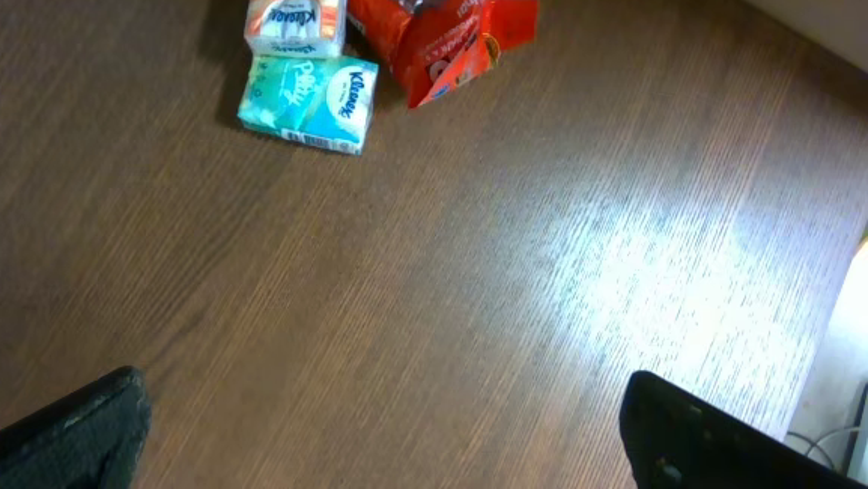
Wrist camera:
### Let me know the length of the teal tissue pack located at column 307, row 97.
3.0 in

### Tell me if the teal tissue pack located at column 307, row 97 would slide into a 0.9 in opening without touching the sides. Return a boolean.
False

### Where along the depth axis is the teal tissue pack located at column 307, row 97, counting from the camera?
11.3 in

